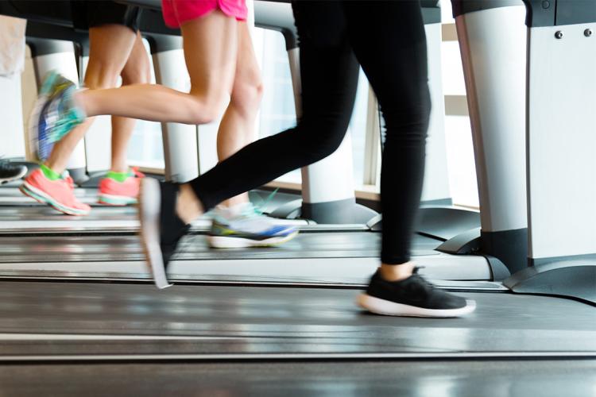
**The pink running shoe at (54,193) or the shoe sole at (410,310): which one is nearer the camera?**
the shoe sole

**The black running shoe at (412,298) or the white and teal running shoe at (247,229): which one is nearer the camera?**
the black running shoe

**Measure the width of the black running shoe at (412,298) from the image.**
10.8 centimeters

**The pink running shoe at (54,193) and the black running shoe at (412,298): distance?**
199.2 centimeters

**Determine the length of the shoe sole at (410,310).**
25.3 centimeters

